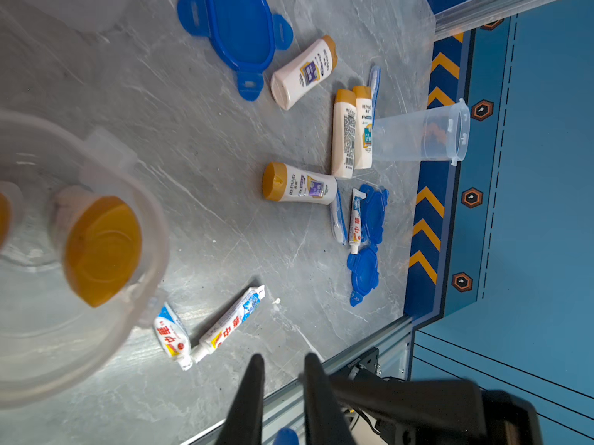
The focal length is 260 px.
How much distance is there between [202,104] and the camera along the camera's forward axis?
24.5 cm

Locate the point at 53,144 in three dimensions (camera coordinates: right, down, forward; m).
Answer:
(-0.168, -0.050, 0.171)

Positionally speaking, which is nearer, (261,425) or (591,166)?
(261,425)

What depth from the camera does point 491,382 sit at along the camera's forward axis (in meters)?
0.637

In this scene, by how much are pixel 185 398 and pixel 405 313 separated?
659 mm

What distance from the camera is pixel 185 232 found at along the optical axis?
0.246 metres

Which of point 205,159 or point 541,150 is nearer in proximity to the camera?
point 205,159

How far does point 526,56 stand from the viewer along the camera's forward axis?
59.1 cm

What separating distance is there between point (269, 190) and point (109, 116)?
0.159 meters

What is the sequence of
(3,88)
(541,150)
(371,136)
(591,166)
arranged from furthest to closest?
(541,150)
(591,166)
(371,136)
(3,88)

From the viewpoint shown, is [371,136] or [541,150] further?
[541,150]

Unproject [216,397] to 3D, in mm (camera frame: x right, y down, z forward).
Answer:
(-93, 187, 293)

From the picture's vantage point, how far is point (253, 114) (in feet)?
0.951

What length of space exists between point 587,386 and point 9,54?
3.057ft

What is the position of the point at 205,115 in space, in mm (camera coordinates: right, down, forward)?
(-90, -98, 248)

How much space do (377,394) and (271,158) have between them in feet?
0.826

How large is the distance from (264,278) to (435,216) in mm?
566

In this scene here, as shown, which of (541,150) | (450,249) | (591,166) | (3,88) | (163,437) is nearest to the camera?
(3,88)

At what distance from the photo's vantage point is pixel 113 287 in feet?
0.332

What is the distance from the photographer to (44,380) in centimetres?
18.0

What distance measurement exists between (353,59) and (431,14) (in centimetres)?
38.6

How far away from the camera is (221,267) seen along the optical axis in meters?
0.280

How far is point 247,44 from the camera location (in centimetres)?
26.8
